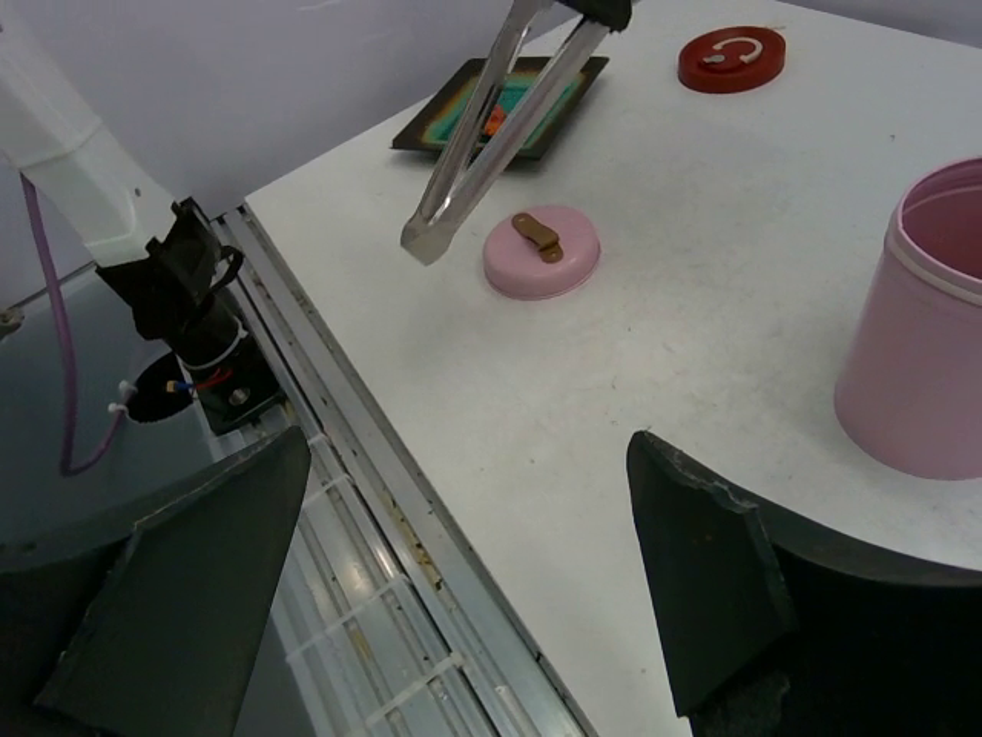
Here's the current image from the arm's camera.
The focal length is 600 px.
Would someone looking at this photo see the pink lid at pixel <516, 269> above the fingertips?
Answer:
Yes.
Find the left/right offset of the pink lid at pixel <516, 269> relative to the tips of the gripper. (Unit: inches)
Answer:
It's 1.0 inches to the right.
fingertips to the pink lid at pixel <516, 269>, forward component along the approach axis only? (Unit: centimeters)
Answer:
Estimated 33.0 centimeters.
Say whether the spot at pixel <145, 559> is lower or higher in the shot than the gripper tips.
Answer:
The spot at pixel <145, 559> is lower in the shot.
